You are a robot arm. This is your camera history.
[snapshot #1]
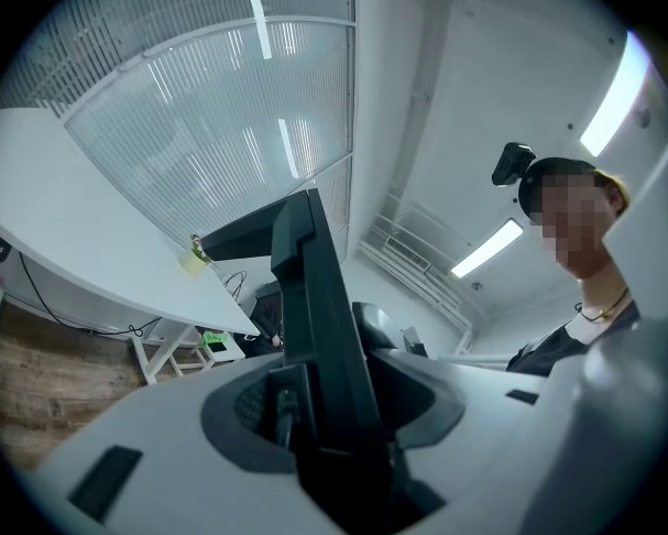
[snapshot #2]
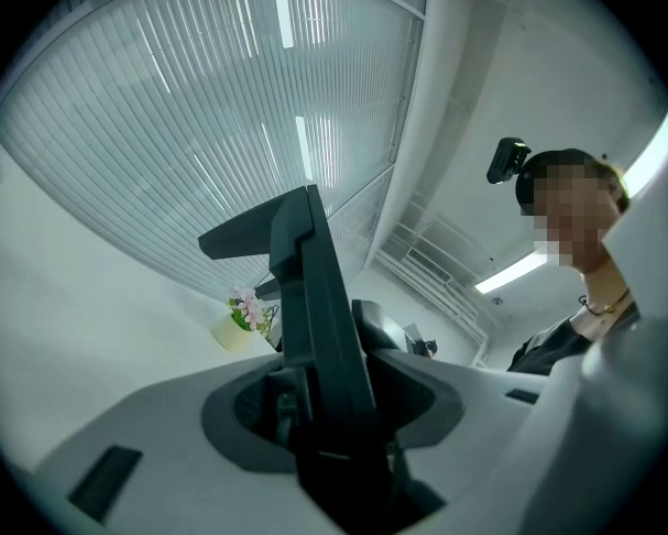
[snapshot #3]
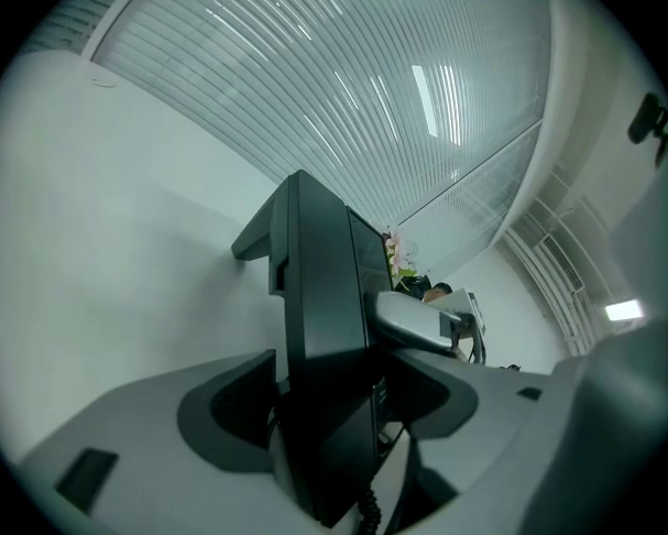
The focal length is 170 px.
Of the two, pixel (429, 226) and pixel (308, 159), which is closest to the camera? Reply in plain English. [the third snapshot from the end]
Looking at pixel (429, 226) and pixel (308, 159), what sits nearer the lens is pixel (308, 159).
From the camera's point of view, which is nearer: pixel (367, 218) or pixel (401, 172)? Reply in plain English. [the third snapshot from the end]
For pixel (367, 218) versus pixel (401, 172), closer to the camera is pixel (401, 172).
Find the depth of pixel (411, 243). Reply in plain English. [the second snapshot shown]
The depth of pixel (411, 243) is 3.03 metres.
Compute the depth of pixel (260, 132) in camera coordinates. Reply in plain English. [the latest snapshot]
Relative to the camera, pixel (260, 132) sits at a depth of 0.29 metres.
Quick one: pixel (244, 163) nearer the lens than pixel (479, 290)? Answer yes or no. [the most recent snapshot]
yes
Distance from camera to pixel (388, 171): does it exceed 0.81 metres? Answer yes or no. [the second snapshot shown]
yes
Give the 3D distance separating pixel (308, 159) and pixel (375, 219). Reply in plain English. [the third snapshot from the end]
Pixel (308, 159) and pixel (375, 219) are 2.31 metres apart.
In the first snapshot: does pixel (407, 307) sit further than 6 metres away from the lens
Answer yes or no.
no
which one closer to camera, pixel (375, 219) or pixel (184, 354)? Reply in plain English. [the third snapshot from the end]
Comparing how far pixel (375, 219) and pixel (184, 354) are from the camera, the nearer is pixel (184, 354).
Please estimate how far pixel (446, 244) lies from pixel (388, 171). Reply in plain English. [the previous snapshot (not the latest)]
The distance separating pixel (446, 244) and pixel (388, 171) is roughly 1.96 metres.
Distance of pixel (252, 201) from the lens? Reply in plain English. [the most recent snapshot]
From the lens, pixel (252, 201) is about 0.28 metres away.
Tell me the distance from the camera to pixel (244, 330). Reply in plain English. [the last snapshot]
The distance from the camera to pixel (244, 330) is 0.17 metres.
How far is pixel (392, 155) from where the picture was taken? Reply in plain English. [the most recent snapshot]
The camera's distance to pixel (392, 155) comes out to 0.46 metres.
